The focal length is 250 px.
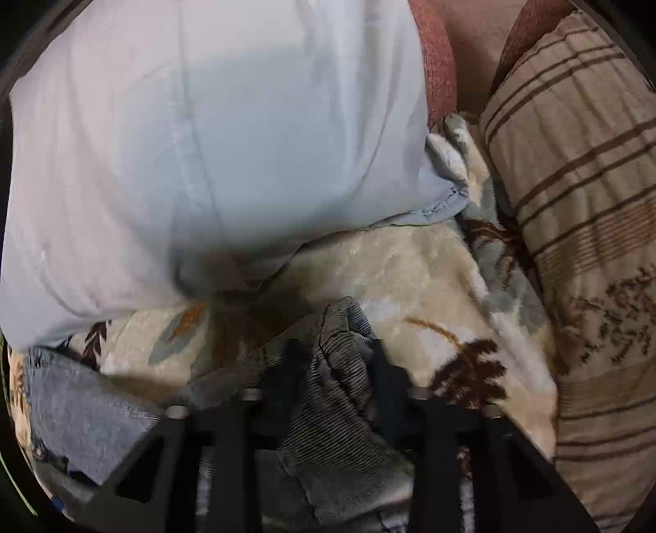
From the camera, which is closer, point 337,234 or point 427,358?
point 427,358

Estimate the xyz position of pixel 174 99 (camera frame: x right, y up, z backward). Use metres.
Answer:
(-0.078, 0.090, -0.082)

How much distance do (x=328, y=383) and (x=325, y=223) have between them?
80 mm

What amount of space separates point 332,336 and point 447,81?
277 mm

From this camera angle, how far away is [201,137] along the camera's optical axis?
0.093 meters

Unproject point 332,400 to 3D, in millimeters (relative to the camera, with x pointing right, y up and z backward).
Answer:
(0, -50, -100)

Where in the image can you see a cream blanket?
[393,262]

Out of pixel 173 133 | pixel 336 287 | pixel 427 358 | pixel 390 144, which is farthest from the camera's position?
pixel 336 287

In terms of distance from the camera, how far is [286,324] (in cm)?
17.3

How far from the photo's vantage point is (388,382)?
0.083 meters

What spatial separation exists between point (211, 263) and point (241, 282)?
0.026m

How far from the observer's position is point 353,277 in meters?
0.180

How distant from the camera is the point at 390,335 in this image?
16.3 cm

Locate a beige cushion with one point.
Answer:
(581, 213)

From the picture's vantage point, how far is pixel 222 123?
0.093 m

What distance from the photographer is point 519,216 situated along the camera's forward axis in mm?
162

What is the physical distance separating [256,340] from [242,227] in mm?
90

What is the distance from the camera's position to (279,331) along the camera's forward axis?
0.173 m

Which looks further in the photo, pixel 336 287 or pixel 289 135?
pixel 336 287
